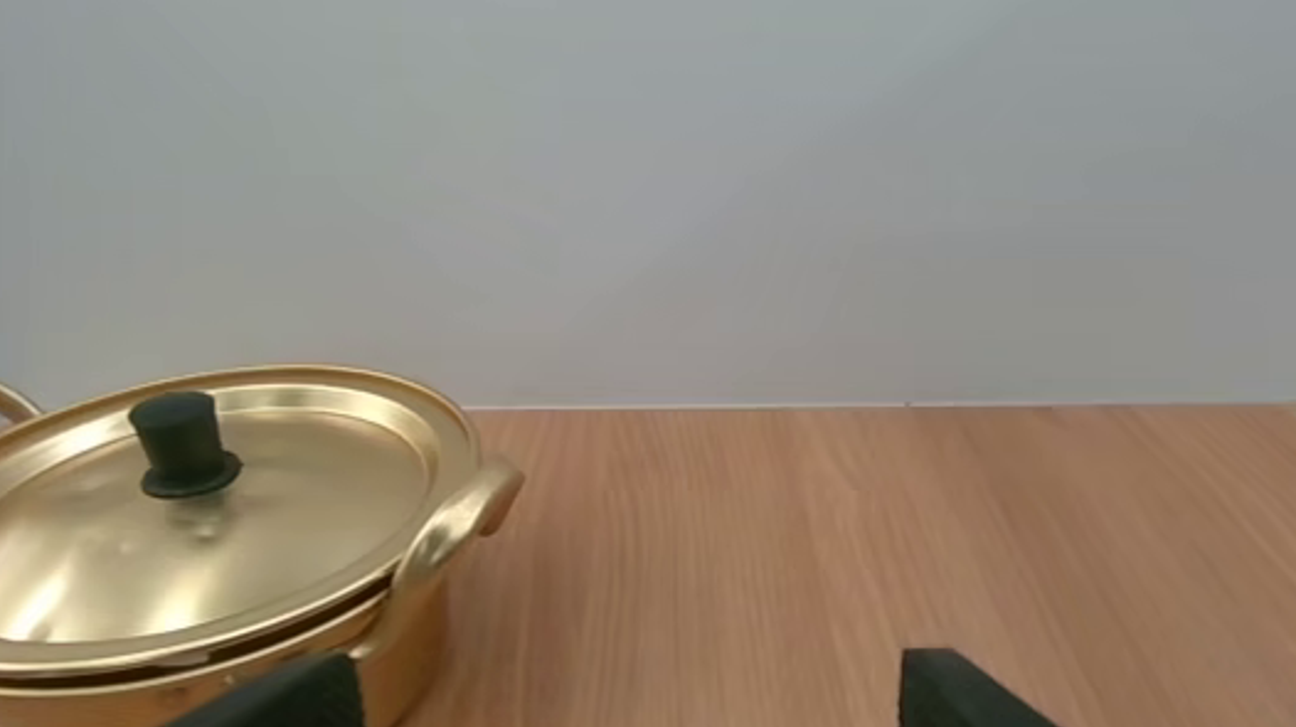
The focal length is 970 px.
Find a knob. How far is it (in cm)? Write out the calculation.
Position in the image: (183, 444)
Edges: (175, 392), (195, 496)
Span in pixels = sqrt((195 - 175)^2 + (496 - 392)^2) = 106 px
Physical span ≈ 3.3 cm
Depth = focal length * physical span / span in pixels = 970 * 3.3 / 106 = 30.2 cm
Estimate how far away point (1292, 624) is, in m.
0.35
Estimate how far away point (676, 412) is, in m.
0.51
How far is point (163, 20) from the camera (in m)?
0.42
